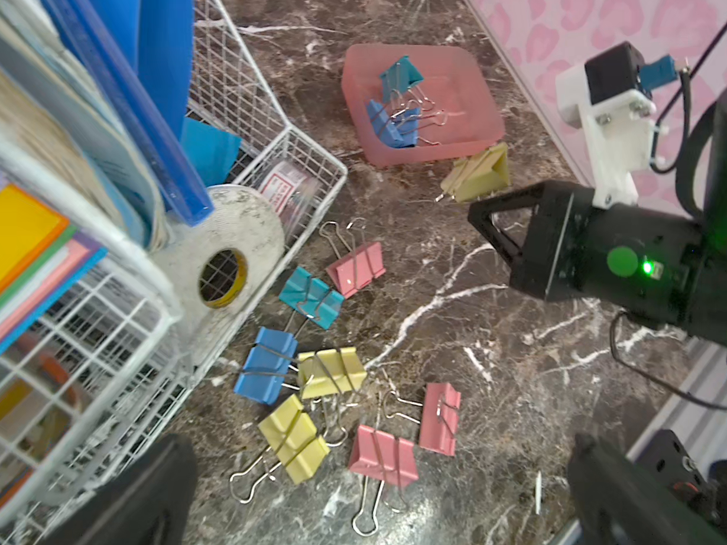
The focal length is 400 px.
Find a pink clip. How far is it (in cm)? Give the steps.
Location: (385, 463)
Opposite edges: (352, 446), (416, 468)
Span in pixels = sqrt((416 - 352)^2 + (468 - 446)^2) = 68 px
Real span: about 5.5 cm
Distance = focal length * real span / span in pixels = 400 * 5.5 / 68 = 32.4 cm
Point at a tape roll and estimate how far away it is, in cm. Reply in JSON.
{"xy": [219, 242], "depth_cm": 27.1}
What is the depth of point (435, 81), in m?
0.518
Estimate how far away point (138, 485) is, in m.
0.074
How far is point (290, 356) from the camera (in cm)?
30.2
